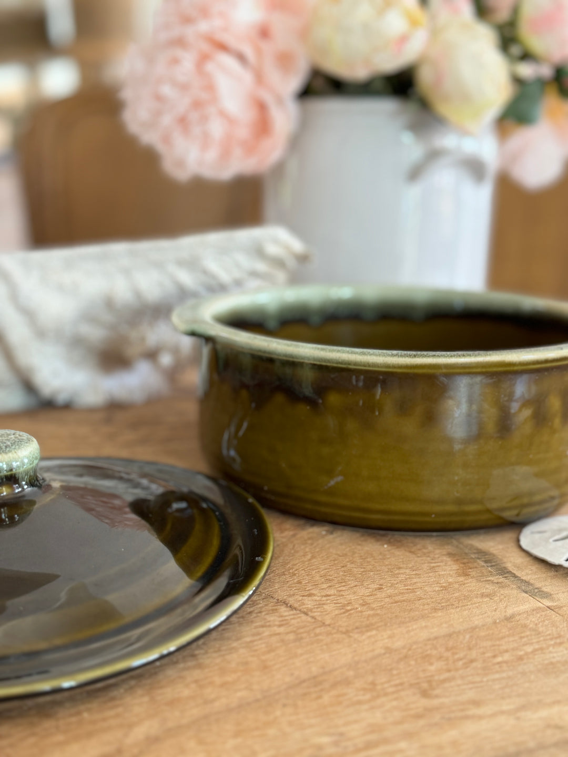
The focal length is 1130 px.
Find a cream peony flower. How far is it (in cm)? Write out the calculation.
Location: (464, 74)
Opposite edges: (450, 18), (478, 130)
Span in the image = √((478 - 450)² + (130 - 18)²) = 115 px
True span ≈ 7.4 cm
Depth = focal length × true span / span in the image = 1130 × 7.4 / 115 = 72.7 cm
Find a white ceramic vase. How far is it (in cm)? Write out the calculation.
Location: (387, 194)
Opposite edges: (285, 160), (489, 230)
Span in the image = √((489 - 285)² + (230 - 160)²) = 216 px
True span ≈ 15.3 cm
Depth = focal length × true span / span in the image = 1130 × 15.3 / 216 = 80.0 cm
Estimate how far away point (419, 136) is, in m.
0.782
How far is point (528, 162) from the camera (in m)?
0.853
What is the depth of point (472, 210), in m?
0.815
